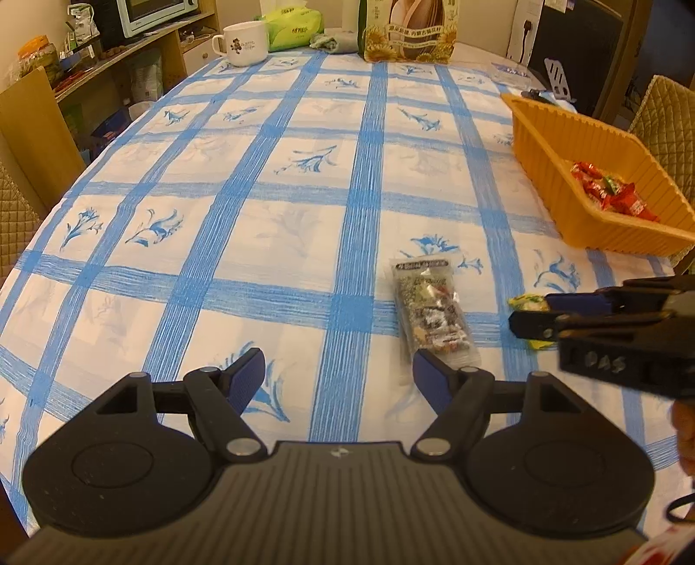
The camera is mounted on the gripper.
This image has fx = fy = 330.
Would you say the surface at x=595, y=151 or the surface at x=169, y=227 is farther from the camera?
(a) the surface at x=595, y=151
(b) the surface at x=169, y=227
a
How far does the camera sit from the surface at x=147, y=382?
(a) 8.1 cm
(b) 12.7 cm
a
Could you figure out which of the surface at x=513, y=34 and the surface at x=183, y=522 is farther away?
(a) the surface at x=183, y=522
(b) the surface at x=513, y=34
b
